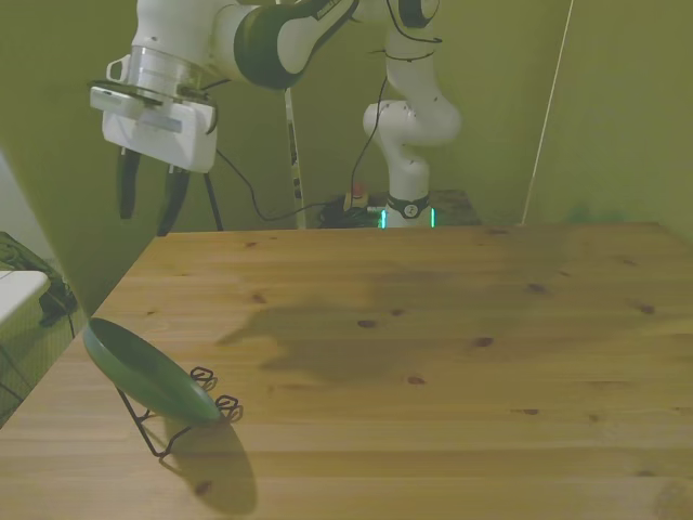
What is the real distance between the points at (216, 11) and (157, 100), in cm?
14.1
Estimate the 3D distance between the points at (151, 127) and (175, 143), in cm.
5.5
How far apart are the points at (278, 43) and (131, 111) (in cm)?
21.9
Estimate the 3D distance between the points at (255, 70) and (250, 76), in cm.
1.6
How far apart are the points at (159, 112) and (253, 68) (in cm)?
13.0
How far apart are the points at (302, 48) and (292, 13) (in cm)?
4.0
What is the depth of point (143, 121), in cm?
54.7
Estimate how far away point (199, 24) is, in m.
0.513
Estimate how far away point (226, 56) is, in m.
0.547
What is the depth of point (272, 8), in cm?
51.0
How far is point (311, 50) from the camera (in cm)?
56.4
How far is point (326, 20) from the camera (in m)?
0.579
